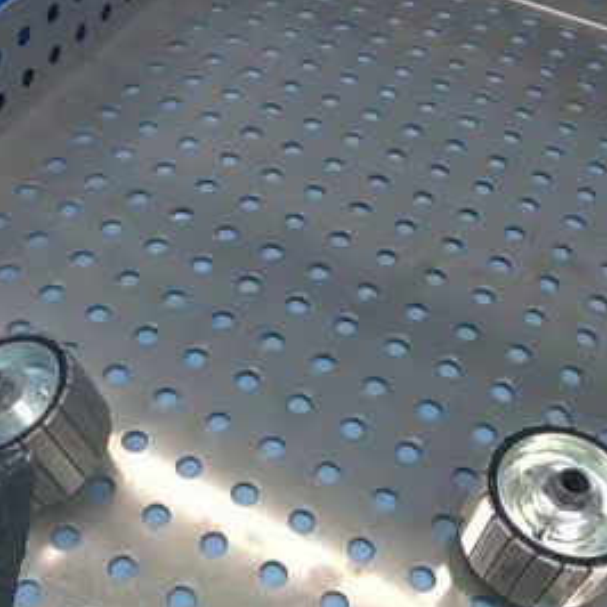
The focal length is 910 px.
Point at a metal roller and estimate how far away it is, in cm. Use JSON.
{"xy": [555, 514], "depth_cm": 20.1}
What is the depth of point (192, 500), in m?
0.230
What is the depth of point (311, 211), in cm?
30.0
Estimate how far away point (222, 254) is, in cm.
28.6
